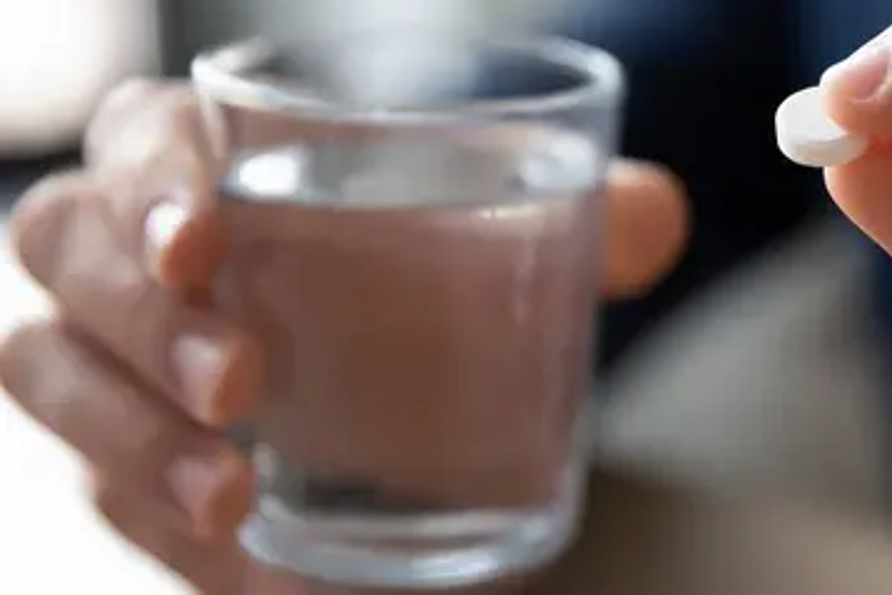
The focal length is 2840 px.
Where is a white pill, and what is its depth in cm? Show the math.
Location: (813, 133)
Edge pixels: (781, 105), (853, 160)
Size in the image = √((853 - 781)² + (160 - 105)²) = 91 px
True size ≈ 1.0 cm
Distance from the camera = focal length × true size / size in the image = 2840 × 1.0 / 91 = 31.2 cm
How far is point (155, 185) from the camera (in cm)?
43.9
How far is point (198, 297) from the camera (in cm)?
43.3
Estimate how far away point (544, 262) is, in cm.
42.5
